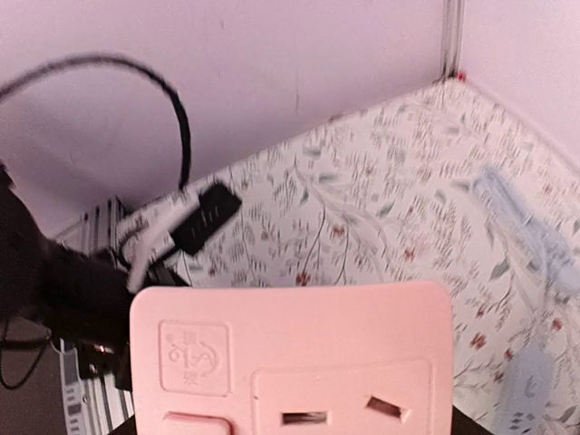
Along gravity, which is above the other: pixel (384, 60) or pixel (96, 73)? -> Pixel (96, 73).
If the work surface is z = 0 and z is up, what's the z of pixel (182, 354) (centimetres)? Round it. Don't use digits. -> Twenty-six centimetres.
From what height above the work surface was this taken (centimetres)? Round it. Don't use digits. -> Thirty-one centimetres.
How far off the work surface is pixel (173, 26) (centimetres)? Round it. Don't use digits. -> Twenty centimetres.
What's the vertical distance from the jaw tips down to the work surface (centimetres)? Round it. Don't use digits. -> Twenty centimetres.
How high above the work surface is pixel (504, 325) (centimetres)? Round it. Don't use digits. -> Zero centimetres.
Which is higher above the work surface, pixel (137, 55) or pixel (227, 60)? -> Pixel (137, 55).
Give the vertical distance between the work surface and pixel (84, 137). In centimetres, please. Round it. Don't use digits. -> Twelve centimetres.
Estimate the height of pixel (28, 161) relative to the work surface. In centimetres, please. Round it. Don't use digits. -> Fourteen centimetres.
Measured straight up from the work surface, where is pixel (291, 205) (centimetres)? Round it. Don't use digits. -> Zero centimetres.
